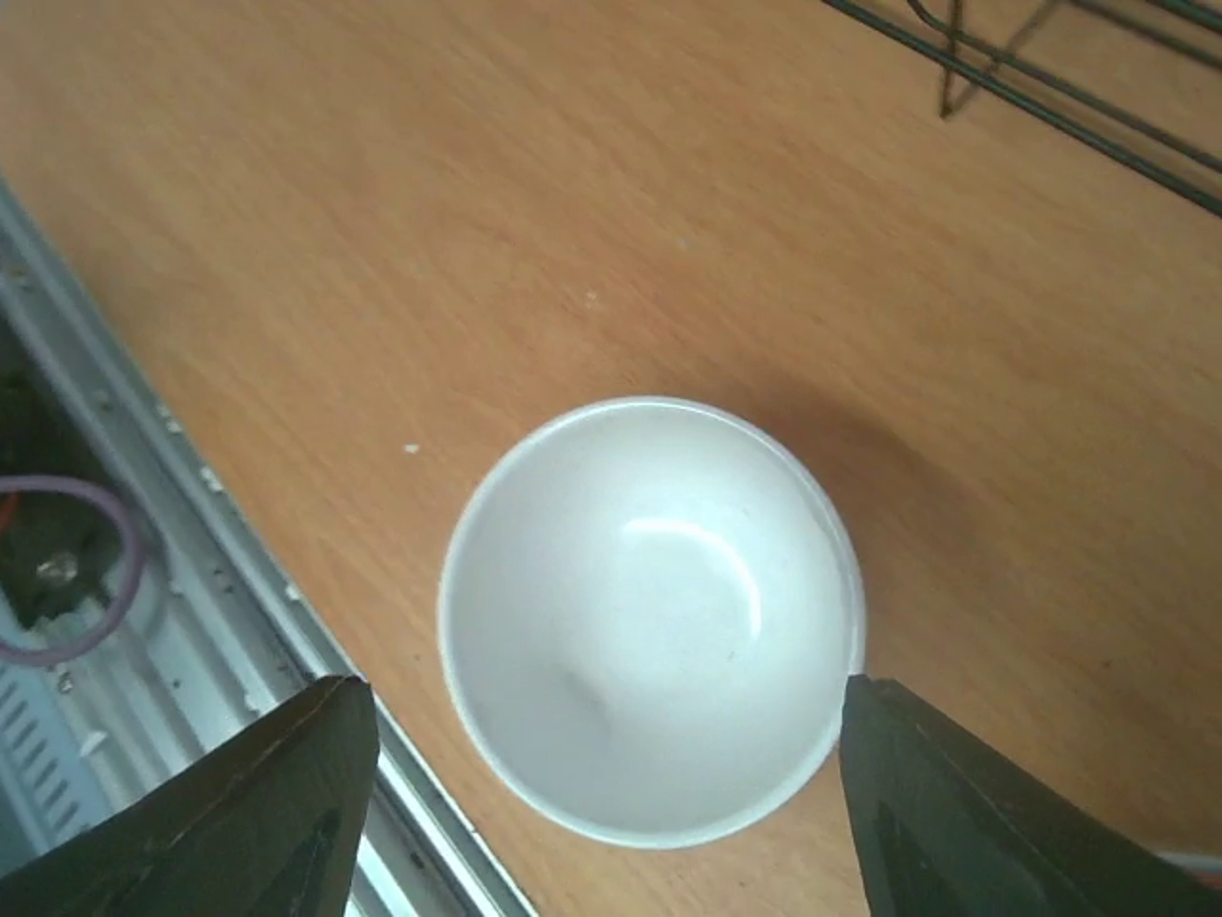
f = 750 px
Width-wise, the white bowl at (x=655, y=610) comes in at 12 centimeters.
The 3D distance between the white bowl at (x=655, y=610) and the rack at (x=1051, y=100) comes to 21 centimeters.
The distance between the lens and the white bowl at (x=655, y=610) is 24 centimeters.
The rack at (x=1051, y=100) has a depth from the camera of 24 centimeters.
